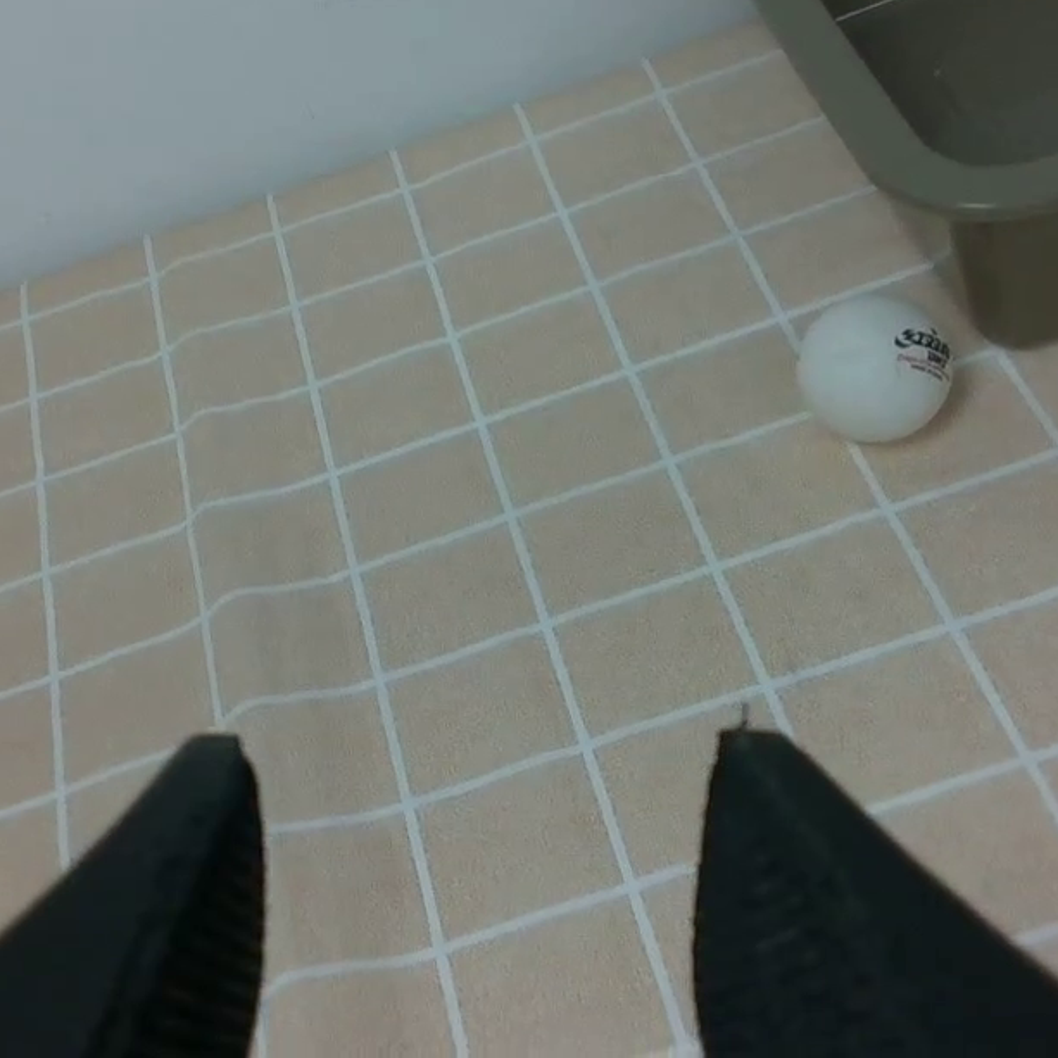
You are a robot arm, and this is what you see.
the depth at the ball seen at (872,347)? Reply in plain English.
Roughly 39.9 centimeters.
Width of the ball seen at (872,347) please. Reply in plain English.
3.8 centimeters, roughly.
